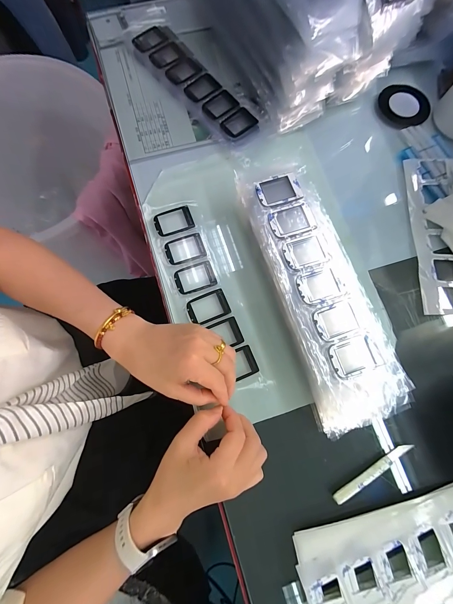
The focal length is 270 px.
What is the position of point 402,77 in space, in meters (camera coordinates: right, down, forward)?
(0.298, -0.379, 0.449)

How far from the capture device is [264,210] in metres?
0.309

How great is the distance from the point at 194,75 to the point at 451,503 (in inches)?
25.63

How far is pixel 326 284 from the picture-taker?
0.291 meters

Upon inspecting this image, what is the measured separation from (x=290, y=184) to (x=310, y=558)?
40.4 cm

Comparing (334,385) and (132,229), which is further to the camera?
(132,229)

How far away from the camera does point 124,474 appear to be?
421 mm

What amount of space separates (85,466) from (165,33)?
0.686 meters

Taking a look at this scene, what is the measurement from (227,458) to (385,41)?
1.736 feet

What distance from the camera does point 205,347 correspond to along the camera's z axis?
0.856ft

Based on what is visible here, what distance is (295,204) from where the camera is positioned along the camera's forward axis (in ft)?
1.024

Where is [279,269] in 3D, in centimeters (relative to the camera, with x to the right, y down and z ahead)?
(6.0, -3.7, 29.7)

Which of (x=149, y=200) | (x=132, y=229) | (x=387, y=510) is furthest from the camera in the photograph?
(x=132, y=229)

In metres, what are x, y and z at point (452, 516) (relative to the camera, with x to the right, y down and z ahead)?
(0.243, 0.230, 0.283)

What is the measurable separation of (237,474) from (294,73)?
46.5 centimetres

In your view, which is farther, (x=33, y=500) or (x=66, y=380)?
(x=66, y=380)

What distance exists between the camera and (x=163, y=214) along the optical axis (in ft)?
1.198

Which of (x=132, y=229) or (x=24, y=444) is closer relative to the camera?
(x=24, y=444)

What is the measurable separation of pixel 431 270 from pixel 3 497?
0.512 m

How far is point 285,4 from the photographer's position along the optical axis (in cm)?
30.9

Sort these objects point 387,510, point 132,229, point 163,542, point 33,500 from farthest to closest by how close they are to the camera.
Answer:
point 132,229 > point 387,510 > point 163,542 > point 33,500

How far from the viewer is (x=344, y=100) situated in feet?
1.345

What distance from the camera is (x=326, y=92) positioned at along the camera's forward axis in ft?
1.240
